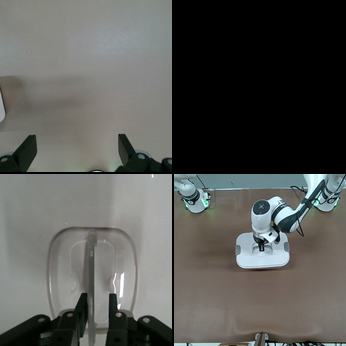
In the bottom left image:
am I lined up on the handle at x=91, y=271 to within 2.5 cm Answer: No.
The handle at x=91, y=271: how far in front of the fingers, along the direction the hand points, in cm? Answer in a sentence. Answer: Along where the gripper points, the separation between its tips and the handle at x=91, y=271 is 0.6 cm.
